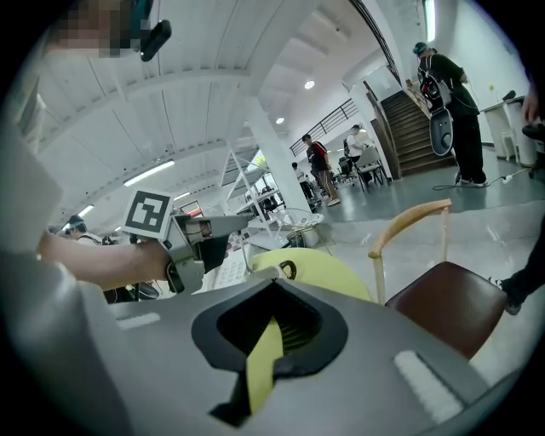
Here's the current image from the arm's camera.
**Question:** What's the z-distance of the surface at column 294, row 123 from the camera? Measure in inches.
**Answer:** I'd say 248.1 in.

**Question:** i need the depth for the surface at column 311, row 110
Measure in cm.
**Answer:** Roughly 517.3 cm.

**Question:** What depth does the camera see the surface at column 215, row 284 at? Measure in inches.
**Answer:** I'd say 12.4 in.

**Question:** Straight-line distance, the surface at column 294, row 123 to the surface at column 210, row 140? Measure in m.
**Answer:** That's roughly 5.679 m.

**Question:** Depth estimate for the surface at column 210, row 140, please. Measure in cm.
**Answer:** 261.1 cm, roughly.

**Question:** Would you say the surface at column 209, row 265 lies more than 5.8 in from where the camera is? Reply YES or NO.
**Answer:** YES.

